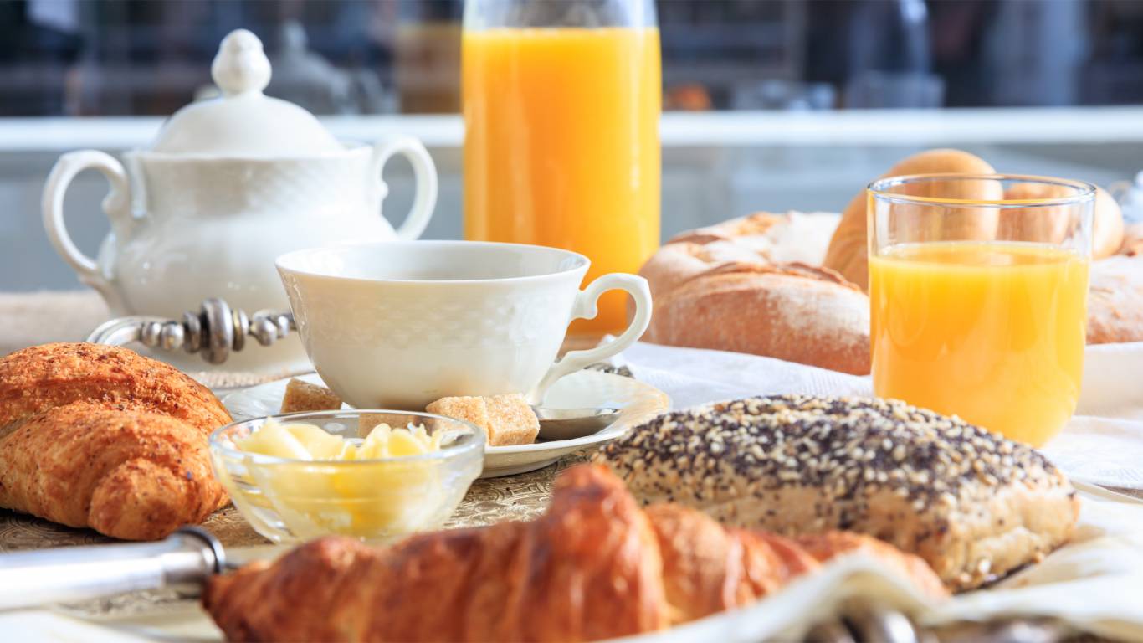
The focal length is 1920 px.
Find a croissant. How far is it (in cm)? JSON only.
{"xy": [524, 573], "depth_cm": 43.4}
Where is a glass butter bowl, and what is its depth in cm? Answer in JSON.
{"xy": [350, 480], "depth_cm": 50.3}
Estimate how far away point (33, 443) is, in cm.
54.7
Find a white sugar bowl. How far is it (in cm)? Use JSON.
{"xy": [231, 202], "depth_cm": 76.2}
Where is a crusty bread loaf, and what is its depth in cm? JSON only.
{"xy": [856, 478], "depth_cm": 50.4}
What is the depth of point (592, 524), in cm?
43.7
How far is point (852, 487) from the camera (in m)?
0.50
